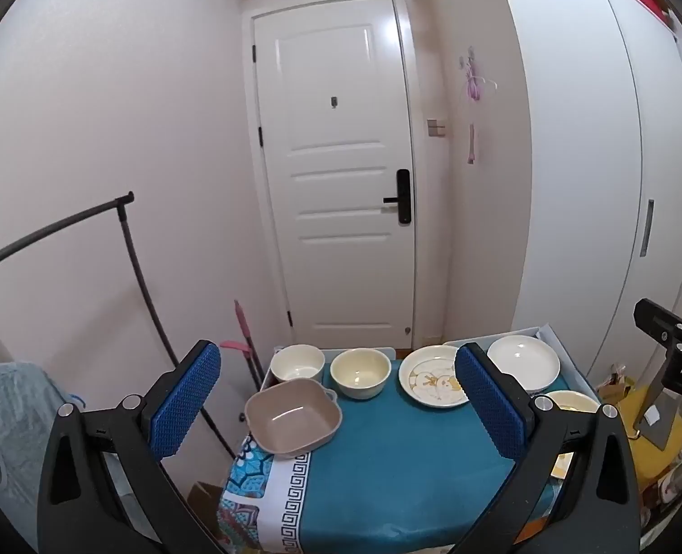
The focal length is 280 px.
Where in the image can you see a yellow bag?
[663, 459]

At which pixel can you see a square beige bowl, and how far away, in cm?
(293, 415), 52.5 cm

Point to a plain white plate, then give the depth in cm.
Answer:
(523, 363), 54.5 cm

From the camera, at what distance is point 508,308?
72.2cm

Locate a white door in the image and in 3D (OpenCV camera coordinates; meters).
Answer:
[339,177], at (-0.006, -0.516, 1.371)

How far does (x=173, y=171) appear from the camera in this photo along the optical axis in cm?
75.1

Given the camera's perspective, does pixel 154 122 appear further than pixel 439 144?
No

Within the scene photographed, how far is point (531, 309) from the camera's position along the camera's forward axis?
0.675 metres

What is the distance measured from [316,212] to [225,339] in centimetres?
81.0

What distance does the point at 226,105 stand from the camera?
1002 mm

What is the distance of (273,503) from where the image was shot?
1.095ft

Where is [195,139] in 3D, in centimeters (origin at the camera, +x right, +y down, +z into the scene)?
(-54.8, -51.5, 83.6)

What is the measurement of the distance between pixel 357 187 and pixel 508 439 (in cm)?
141.7

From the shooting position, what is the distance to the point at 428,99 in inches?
44.46

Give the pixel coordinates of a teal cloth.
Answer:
(384,462)

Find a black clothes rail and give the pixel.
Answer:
(136, 267)

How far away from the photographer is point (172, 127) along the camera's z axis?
70.0cm

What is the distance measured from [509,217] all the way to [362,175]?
843 mm

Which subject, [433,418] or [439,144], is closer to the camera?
[433,418]

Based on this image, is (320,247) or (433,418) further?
(320,247)

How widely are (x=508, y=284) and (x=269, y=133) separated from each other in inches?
51.69

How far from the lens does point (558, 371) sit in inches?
18.41

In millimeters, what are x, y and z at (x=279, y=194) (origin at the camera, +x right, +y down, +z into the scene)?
(-339, -450, 1441)
